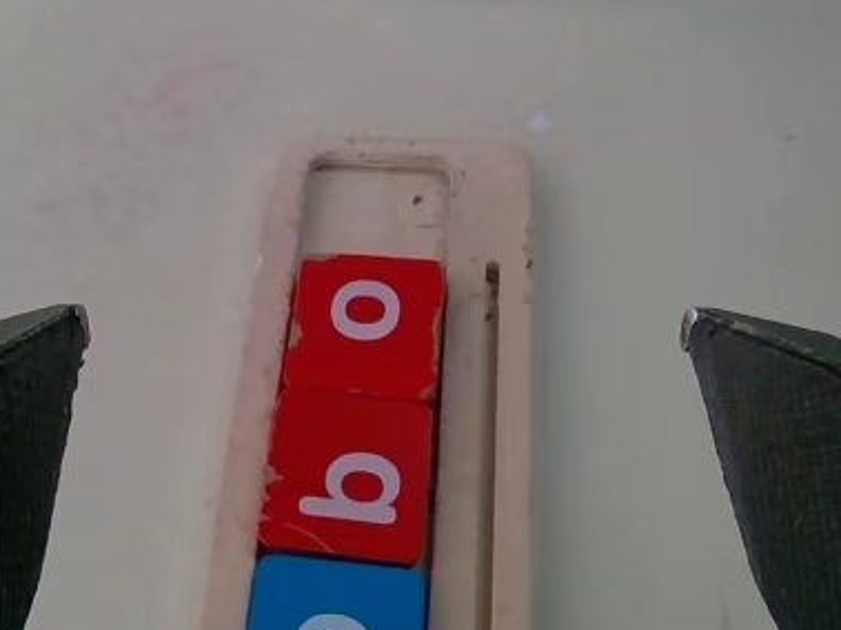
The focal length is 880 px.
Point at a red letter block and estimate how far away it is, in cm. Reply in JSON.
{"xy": [365, 333], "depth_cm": 17.8}
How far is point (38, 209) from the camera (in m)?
0.212
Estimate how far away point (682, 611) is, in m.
0.157
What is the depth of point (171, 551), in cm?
17.2
